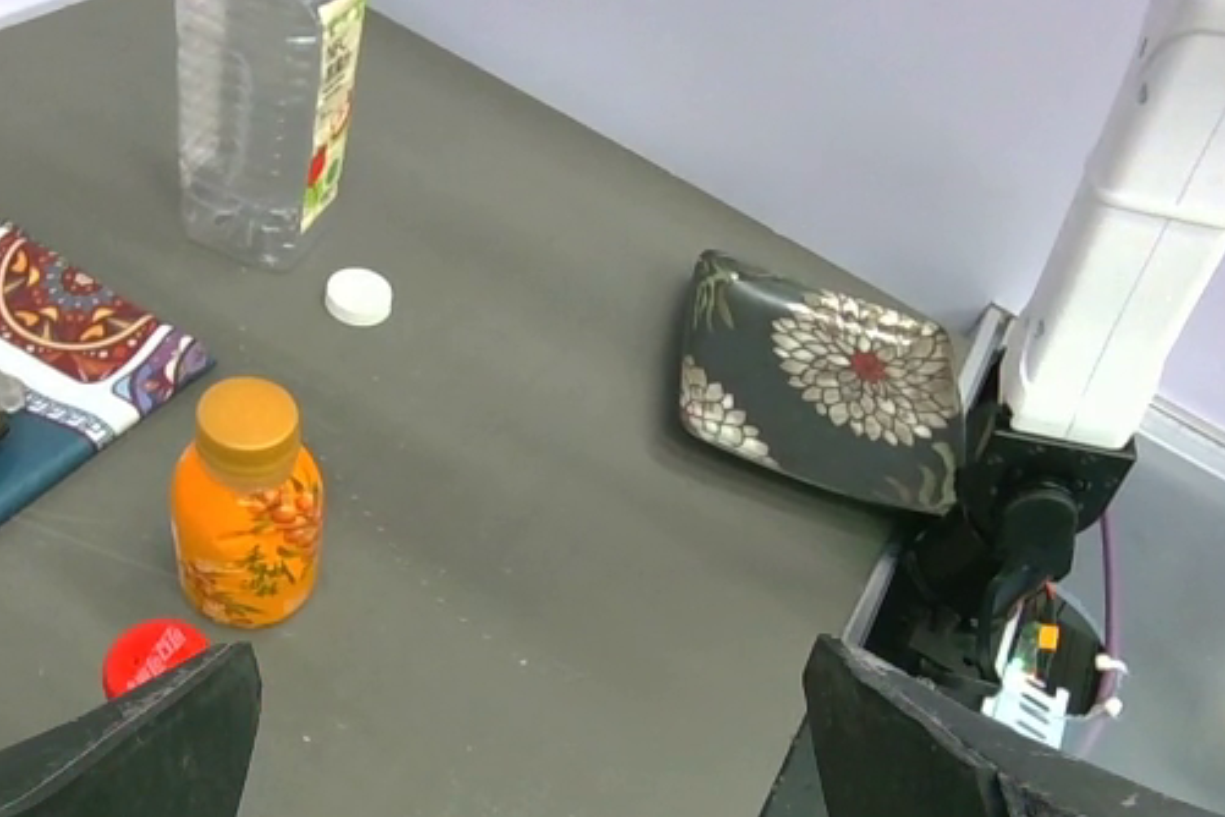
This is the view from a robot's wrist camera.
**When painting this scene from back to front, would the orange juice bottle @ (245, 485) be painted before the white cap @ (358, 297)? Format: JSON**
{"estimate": "no"}

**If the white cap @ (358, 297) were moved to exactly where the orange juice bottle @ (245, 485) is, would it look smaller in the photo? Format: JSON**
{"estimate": "no"}

